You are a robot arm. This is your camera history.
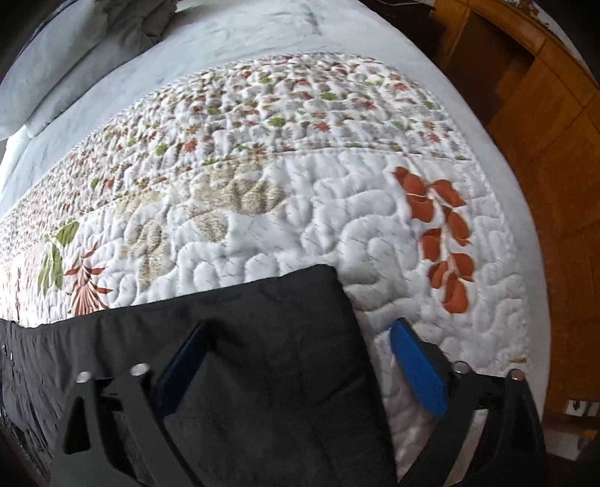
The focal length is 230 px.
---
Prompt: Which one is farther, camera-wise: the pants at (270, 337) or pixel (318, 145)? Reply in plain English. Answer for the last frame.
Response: It would be pixel (318, 145).

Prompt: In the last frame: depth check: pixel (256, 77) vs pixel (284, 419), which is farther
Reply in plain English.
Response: Pixel (256, 77), it's more distant.

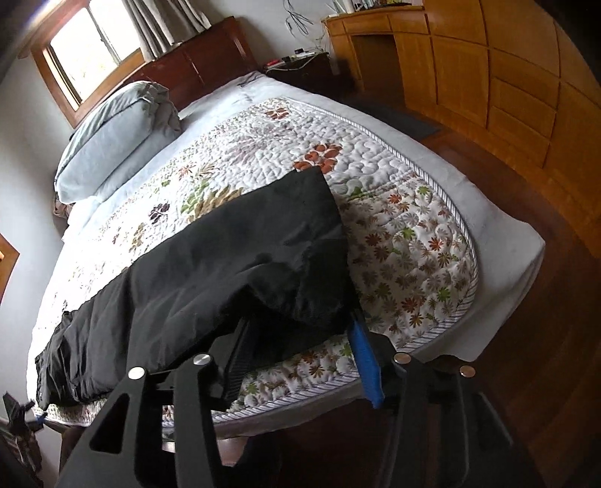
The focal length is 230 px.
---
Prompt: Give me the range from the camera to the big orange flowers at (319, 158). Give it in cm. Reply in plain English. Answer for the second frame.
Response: It's 29.3 centimeters away.

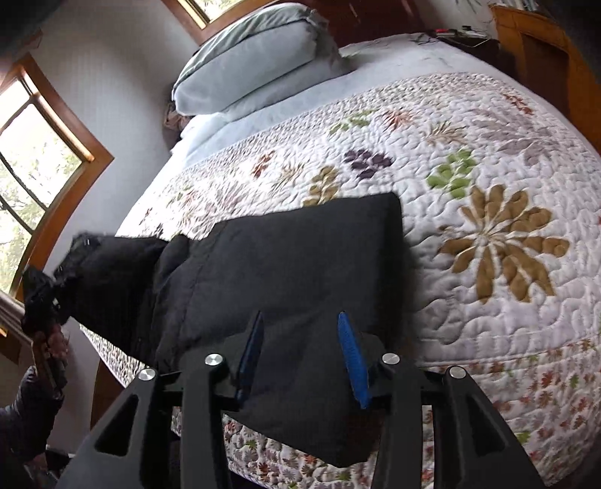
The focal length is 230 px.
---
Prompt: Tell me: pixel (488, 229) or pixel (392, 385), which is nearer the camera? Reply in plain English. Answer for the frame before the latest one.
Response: Pixel (392, 385) is nearer.

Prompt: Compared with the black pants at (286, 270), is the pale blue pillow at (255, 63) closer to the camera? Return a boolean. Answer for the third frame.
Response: False

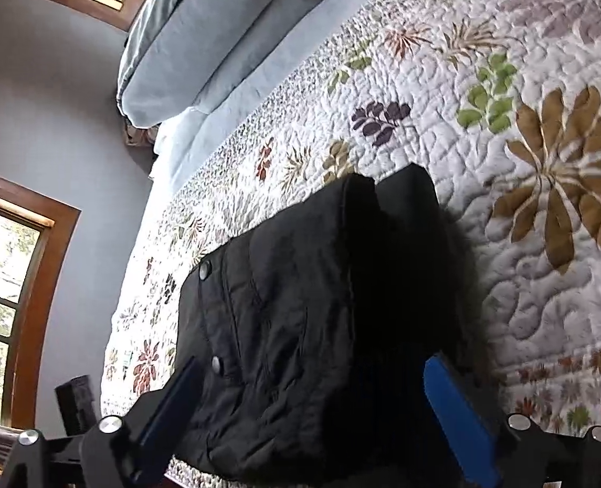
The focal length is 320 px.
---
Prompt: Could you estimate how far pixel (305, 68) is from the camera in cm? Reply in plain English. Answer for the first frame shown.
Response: The depth is 16.7 centimeters.

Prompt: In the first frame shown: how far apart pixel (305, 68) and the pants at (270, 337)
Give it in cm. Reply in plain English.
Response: My estimate is 22.8 centimeters.

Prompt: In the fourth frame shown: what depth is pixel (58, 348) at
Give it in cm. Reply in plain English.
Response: Estimated at 125.1 centimeters.

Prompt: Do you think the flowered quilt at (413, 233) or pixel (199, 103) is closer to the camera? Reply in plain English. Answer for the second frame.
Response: I'd say the flowered quilt at (413, 233).

